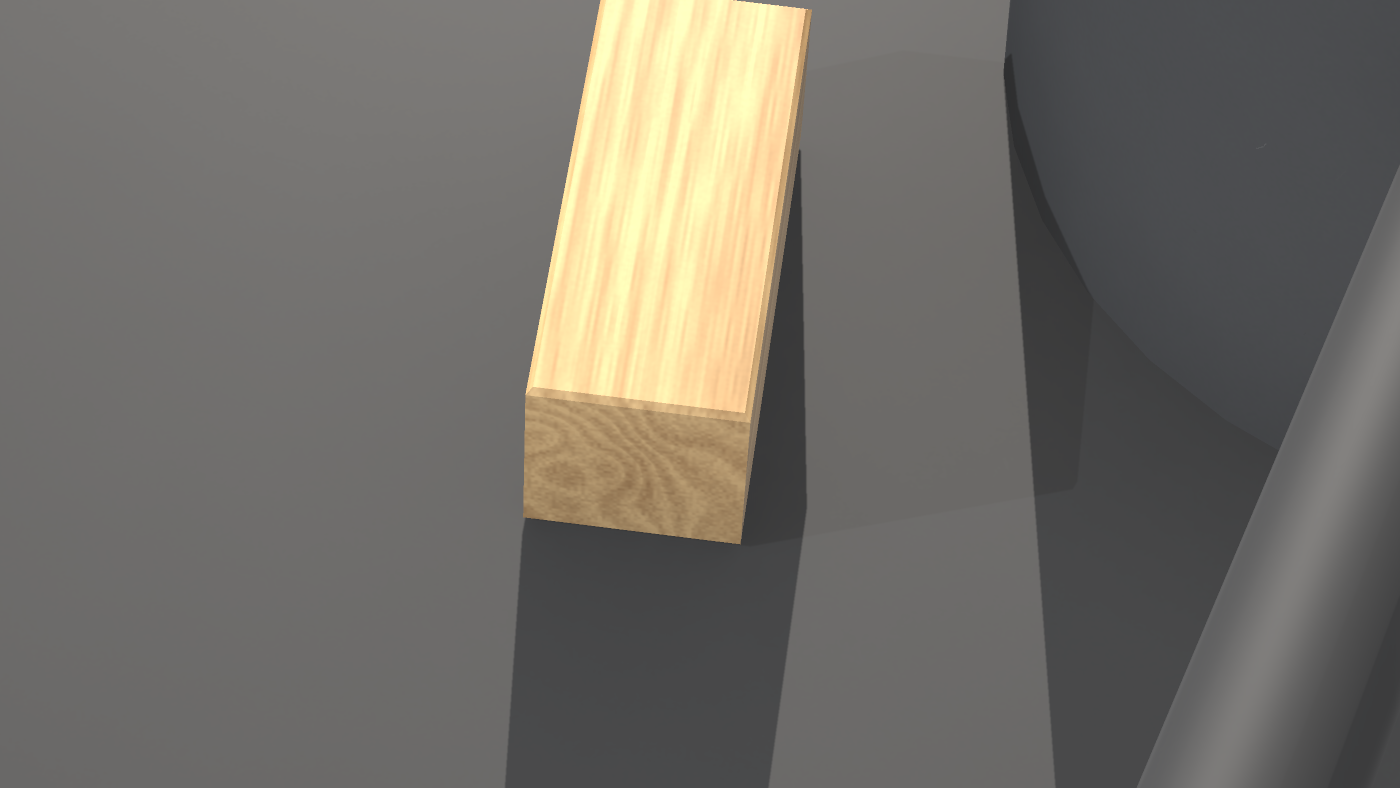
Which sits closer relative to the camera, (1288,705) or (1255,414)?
(1288,705)

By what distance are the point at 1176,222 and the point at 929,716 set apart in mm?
75

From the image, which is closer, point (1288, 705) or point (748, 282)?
point (1288, 705)

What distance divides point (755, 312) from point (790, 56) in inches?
1.82

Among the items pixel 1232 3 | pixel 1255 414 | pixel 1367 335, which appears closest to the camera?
pixel 1367 335

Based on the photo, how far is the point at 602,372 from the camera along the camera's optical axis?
58.9 centimetres

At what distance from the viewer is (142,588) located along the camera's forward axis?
23.57 inches

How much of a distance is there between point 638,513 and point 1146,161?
8.3 cm

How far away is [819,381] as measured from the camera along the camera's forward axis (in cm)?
62.5

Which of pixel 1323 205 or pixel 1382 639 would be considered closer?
pixel 1382 639

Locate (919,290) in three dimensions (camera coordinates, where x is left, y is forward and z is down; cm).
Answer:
(-3.1, 63.6, -1.5)

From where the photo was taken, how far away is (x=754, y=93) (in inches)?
24.41

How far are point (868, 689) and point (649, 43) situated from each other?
0.319 ft

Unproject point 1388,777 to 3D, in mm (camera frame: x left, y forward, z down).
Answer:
(-90, 588, 50)

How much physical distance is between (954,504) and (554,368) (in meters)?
0.062

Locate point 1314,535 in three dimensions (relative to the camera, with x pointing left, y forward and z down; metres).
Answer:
(-0.064, 0.471, 0.015)

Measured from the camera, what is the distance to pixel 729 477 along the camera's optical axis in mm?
595

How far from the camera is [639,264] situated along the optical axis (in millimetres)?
600

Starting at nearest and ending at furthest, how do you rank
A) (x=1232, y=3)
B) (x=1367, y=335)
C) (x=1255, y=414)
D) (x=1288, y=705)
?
1. (x=1288, y=705)
2. (x=1367, y=335)
3. (x=1232, y=3)
4. (x=1255, y=414)

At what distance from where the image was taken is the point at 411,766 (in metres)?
0.583

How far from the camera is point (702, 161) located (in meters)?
0.612

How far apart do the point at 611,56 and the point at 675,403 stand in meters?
0.061

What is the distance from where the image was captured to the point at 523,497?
0.611 metres
